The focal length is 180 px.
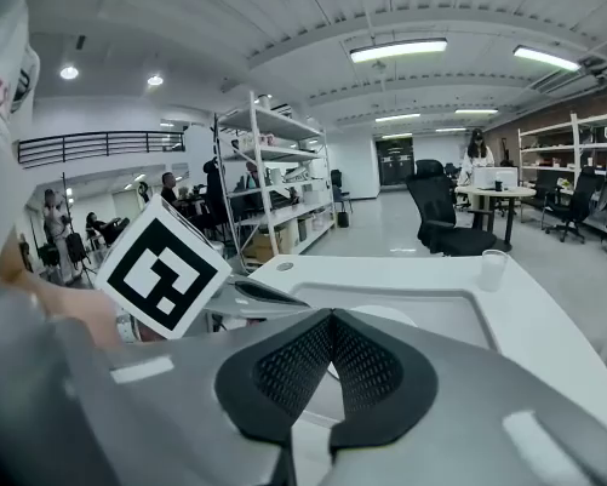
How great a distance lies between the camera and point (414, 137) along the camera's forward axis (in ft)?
12.265

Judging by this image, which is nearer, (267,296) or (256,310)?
(256,310)

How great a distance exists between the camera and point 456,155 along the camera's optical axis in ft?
11.303

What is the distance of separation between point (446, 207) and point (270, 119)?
5.935ft

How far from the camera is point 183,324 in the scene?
0.315ft

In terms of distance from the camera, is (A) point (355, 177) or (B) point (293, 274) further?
(A) point (355, 177)

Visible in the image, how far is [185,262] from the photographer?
3.91 inches

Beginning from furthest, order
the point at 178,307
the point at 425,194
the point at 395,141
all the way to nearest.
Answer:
the point at 395,141
the point at 425,194
the point at 178,307

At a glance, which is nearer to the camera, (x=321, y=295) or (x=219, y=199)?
(x=321, y=295)

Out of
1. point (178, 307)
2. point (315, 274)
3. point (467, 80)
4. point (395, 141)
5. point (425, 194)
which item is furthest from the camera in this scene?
point (395, 141)

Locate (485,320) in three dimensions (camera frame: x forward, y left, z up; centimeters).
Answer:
(16.4, -23.5, -11.3)

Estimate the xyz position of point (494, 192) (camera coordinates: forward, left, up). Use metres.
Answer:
(1.015, -1.637, 0.415)

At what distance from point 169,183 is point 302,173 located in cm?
169.0

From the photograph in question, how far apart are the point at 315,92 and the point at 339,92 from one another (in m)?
0.433

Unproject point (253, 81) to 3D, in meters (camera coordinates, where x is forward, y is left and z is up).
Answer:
(1.813, 0.714, 1.988)

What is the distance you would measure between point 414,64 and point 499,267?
3154 mm

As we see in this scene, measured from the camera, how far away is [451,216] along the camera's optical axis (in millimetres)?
1126

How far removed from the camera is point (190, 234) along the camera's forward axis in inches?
4.05

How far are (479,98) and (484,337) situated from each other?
16.757ft

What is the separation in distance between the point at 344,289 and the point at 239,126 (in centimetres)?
197.8

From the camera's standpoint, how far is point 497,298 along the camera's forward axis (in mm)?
202

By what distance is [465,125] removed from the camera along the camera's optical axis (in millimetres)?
3032

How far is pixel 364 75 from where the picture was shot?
2050 mm
